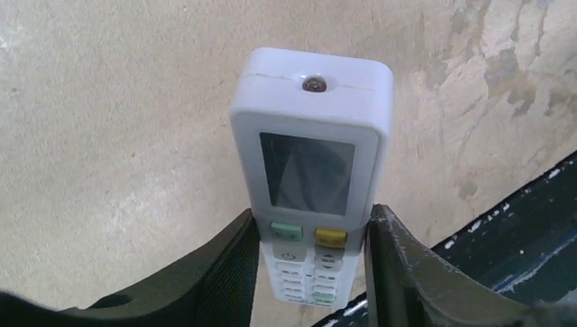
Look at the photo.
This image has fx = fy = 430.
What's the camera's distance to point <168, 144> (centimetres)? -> 19.7 centimetres
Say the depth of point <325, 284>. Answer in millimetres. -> 162 millimetres
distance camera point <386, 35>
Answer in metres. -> 0.206 metres
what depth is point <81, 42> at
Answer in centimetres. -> 17.3 centimetres
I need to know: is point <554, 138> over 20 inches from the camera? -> no
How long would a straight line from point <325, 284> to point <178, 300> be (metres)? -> 0.092 metres
